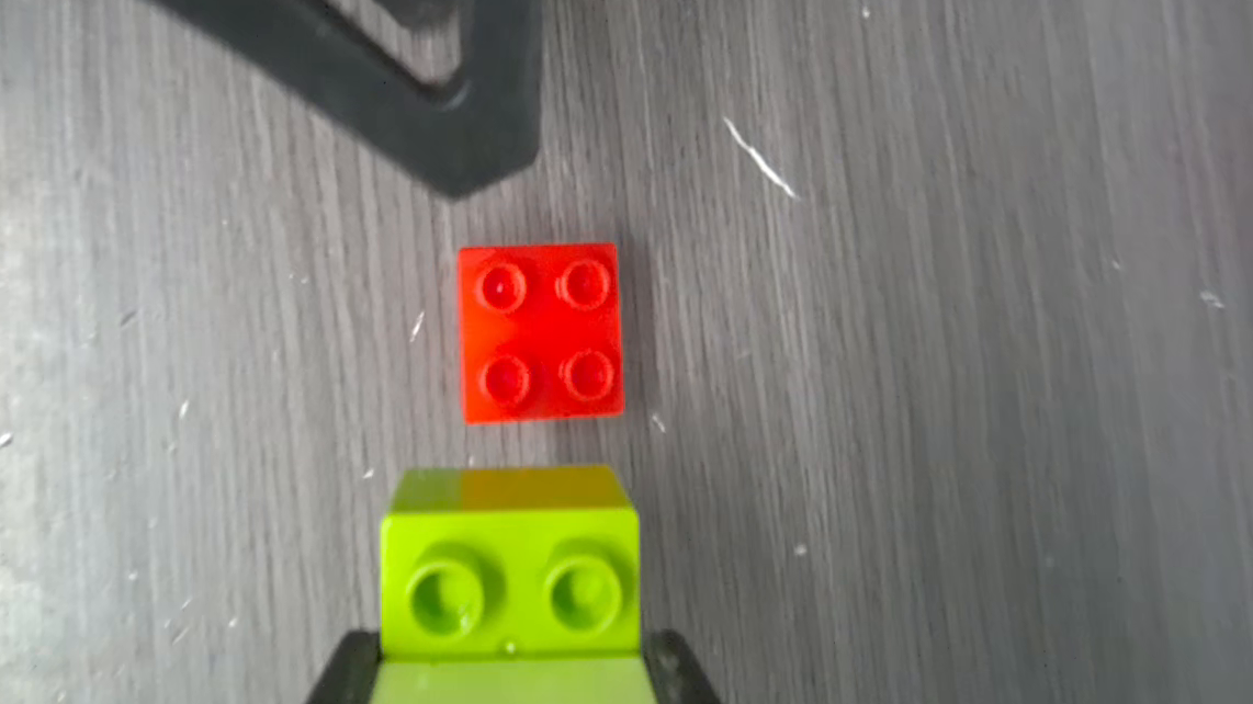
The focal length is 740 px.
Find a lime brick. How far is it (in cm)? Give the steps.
Position in the image: (508, 551)
Opposite edges: (382, 565), (638, 560)
Span in pixels = √((638 − 382)² + (565 − 560)²) = 256 px
Actual span ≈ 3.1 cm
Distance from the camera = focal length × actual span / span in pixels = 740 × 3.1 / 256 = 9.0 cm
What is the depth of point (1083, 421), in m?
0.178
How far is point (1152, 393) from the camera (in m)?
0.181
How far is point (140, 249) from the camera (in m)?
0.152
